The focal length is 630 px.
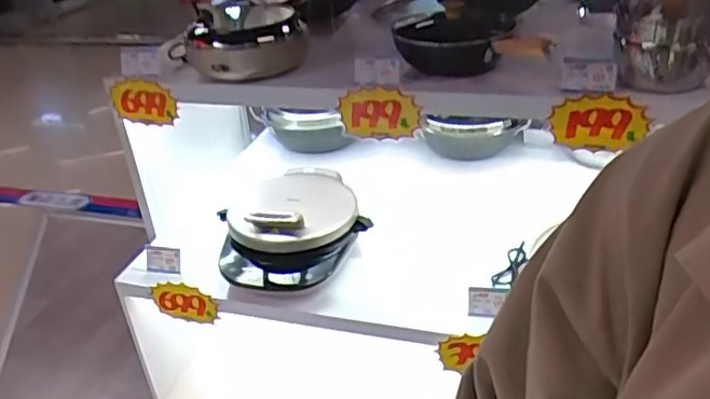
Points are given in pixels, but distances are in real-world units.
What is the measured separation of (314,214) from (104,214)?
1.497m

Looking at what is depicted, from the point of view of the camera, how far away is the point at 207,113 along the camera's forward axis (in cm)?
146.1

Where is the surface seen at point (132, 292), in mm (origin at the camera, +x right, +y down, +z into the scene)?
(-519, 217, 1464)

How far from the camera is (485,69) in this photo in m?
1.245

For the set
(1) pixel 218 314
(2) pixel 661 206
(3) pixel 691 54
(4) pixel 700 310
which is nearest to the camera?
(4) pixel 700 310

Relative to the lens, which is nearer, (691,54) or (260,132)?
(691,54)

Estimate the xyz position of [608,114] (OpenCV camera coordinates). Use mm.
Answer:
(457, -153, 1134)

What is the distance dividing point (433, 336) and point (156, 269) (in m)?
0.666

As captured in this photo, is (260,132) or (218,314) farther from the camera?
(260,132)

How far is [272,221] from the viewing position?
4.500 feet

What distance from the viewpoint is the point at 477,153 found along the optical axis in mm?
1757

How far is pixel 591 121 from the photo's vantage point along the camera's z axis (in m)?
1.151

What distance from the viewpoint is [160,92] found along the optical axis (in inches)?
54.91

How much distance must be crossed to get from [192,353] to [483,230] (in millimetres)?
857

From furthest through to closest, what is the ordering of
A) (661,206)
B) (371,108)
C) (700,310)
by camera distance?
(371,108) → (661,206) → (700,310)

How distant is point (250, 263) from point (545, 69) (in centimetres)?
72.7

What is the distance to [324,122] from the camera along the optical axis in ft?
6.005

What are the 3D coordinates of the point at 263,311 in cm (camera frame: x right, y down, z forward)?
(-20.1, 24.6, 138.2)

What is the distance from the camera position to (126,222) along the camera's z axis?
2.527 meters

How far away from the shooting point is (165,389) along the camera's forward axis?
1614mm

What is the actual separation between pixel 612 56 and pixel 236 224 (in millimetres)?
844

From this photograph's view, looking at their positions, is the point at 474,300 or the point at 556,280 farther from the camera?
the point at 474,300

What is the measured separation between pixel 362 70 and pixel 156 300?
707 millimetres
